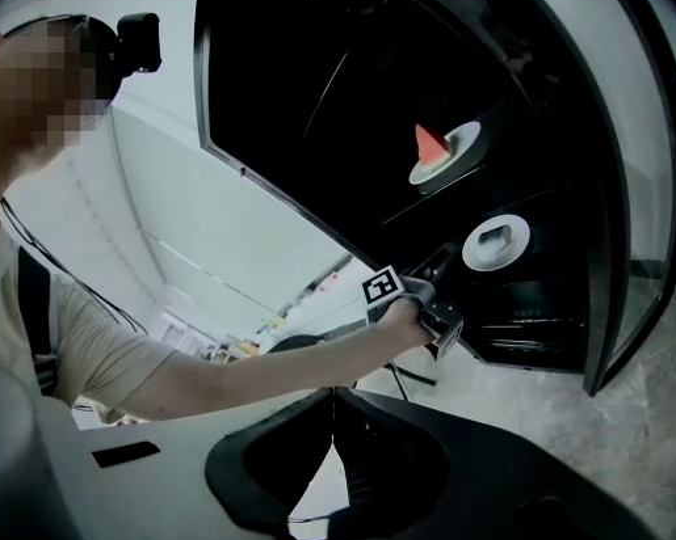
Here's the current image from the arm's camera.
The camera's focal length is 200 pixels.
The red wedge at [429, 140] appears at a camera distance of 27 cm.
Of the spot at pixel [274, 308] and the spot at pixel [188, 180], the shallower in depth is the spot at pixel [188, 180].
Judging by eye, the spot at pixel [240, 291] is 202 cm from the camera.
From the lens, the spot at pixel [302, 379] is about 21 cm away.
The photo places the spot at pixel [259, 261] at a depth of 152 cm.
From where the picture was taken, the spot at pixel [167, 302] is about 364 cm away.
